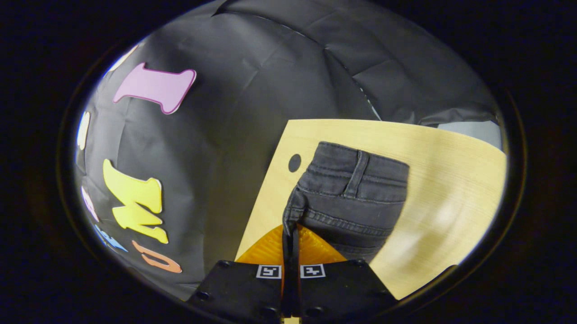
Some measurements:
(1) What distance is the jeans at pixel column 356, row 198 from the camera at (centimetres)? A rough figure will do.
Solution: Somewhere near 18 centimetres.
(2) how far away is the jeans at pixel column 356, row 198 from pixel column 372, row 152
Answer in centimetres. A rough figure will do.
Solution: I'd say 10 centimetres.
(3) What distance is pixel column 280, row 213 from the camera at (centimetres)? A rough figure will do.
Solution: That's 40 centimetres.
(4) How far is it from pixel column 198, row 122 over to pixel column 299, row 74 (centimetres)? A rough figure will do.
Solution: Around 40 centimetres.
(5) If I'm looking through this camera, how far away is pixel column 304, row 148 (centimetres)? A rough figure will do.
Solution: About 39 centimetres.
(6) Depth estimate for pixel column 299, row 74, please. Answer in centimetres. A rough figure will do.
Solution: I'd estimate 44 centimetres.
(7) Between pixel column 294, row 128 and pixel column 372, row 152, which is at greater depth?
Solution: The more distant is pixel column 294, row 128.
